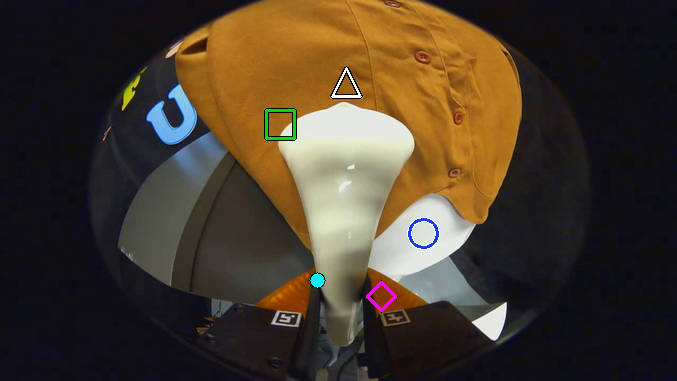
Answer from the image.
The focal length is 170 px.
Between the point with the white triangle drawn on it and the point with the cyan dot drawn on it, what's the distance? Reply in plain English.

About 18.1 cm.

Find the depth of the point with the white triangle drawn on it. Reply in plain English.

Depth: 11.2 cm.

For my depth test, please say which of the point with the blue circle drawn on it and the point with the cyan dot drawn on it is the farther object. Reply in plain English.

Farther: the point with the blue circle drawn on it

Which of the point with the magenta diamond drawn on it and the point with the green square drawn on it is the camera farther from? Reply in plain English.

It would be the point with the green square drawn on it.

